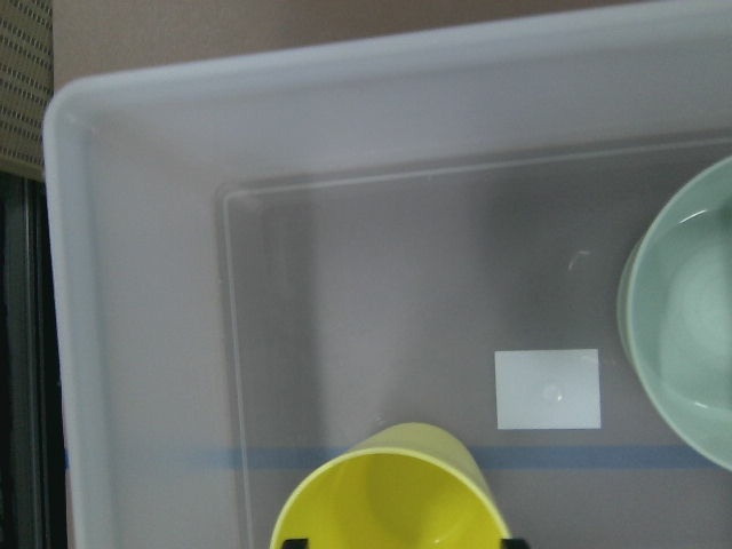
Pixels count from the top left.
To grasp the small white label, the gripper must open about 44 millimeters.
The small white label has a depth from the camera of 237 millimeters.
